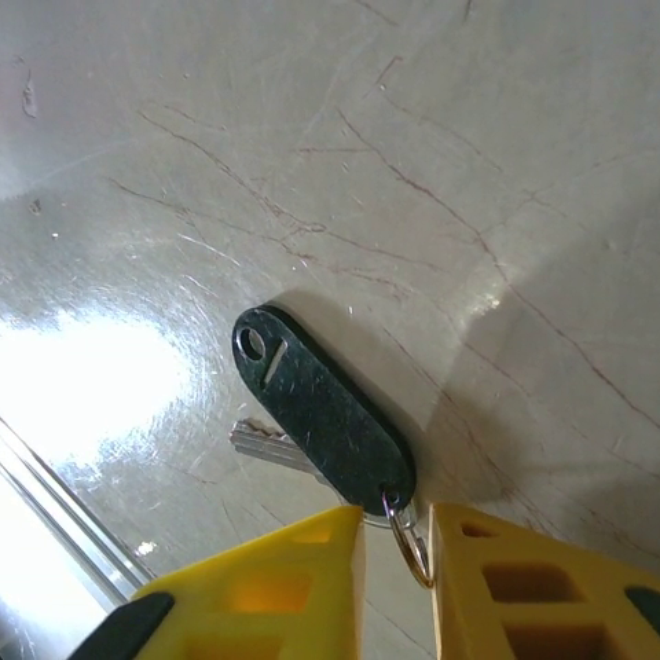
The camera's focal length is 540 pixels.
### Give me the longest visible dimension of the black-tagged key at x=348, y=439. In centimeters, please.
4.8 cm

